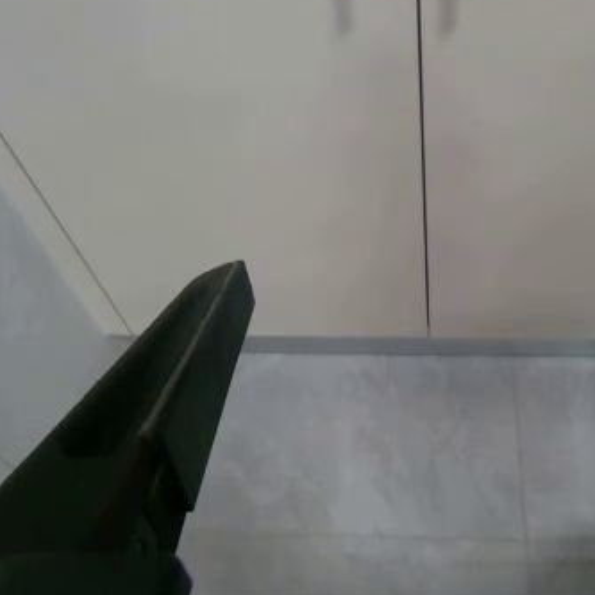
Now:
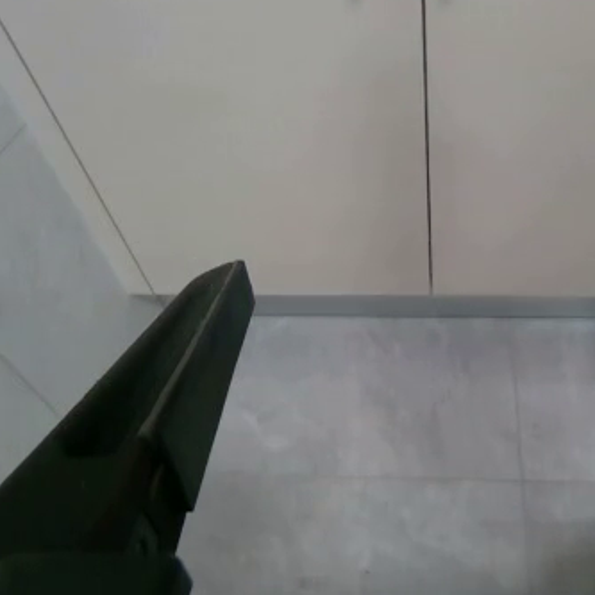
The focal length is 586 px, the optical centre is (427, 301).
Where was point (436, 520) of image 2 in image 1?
[434, 585]
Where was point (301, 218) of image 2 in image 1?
[287, 261]
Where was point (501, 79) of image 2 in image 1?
[505, 119]
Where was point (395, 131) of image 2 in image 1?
[388, 172]
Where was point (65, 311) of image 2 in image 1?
[31, 363]
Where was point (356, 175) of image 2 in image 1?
[346, 218]
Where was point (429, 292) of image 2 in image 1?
[426, 333]
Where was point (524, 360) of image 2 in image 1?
[527, 402]
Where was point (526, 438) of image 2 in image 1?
[530, 491]
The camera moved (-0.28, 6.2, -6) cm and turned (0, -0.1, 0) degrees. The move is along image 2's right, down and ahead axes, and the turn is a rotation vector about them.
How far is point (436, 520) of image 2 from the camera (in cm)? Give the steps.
In image 1: (434, 585)
Lens distortion: small
Corrected for the turn = (434, 585) rotated by (0, 0.1, 0) degrees = (435, 585)
Disparity in y = 585 - 520 = 65 px
Pixels from centre = 585 - 301 = 284 px
Depth = (focal length · move down - pixels from centre · move ahead) / disparity = (586 · 6.2 - 284 · (-6)) / 65 = (3633.2 - (-1704)) / 65 = 5337.2 / 65 = 82.1 cm
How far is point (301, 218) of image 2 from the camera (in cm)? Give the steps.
In image 1: (287, 261)
Lens distortion: small
Corrected for the turn = (287, 261) rotated by (0, 0.1, 0) degrees = (288, 261)
Disparity in y = 261 - 218 = 43 px
Pixels from centre = 261 - 301 = -40 px
Depth = (focal length · move down - pixels from centre · move ahead) / disparity = (586 · 6.2 - (-40) · (-6)) / 43 = (3633.2 - 240) / 43 = 3393.2 / 43 = 78.9 cm
